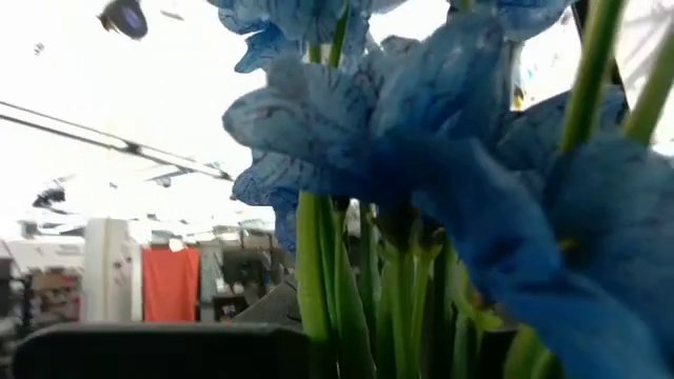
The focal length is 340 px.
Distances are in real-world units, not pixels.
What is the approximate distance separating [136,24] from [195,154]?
1516 millimetres

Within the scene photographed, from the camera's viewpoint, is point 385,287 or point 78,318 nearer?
point 385,287

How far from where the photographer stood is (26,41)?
7.481 ft

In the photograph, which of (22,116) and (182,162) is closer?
(22,116)

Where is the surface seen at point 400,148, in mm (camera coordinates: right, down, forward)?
(12, -9, 70)

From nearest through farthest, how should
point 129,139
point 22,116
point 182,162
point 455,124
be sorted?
1. point 455,124
2. point 22,116
3. point 129,139
4. point 182,162

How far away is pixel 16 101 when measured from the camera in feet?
7.410

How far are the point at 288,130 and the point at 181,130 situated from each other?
3.497 m

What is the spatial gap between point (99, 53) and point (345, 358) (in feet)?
10.057

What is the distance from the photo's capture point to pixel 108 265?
515.2 cm

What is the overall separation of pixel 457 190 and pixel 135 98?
3.238 metres

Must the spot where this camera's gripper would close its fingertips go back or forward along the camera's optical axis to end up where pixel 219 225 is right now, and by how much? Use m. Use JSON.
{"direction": "forward", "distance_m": 4.987}

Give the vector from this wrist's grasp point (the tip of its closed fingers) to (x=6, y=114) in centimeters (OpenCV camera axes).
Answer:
(-221.3, -53.8, 212.5)

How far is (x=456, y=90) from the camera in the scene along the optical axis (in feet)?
0.228

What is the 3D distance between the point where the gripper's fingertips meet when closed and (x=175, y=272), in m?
6.055

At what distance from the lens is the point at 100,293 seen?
16.434ft

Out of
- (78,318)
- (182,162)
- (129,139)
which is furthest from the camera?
(78,318)

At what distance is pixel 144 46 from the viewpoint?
240.5cm

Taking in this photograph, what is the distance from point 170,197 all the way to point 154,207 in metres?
0.261

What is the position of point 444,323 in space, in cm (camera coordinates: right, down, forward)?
(2.2, 2.7, 7.0)

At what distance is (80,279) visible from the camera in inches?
197.93

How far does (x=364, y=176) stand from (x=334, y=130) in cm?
1.2

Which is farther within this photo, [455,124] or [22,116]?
[22,116]

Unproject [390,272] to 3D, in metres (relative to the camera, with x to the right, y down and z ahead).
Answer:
(0.012, 0.019, 0.081)

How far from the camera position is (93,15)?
220.6cm

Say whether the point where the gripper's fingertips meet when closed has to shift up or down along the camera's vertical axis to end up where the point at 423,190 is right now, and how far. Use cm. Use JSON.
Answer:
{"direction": "up", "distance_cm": 2.0}

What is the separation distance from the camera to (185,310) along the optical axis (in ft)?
17.596
